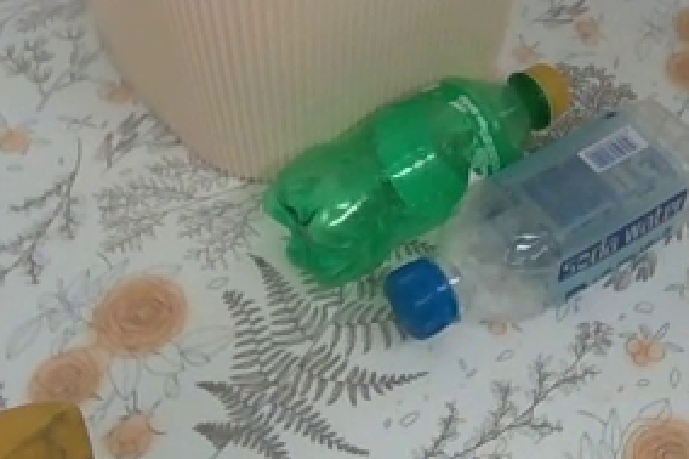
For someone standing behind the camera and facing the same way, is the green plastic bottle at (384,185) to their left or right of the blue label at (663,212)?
Left
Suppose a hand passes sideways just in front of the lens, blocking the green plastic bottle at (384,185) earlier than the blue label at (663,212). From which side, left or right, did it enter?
Left
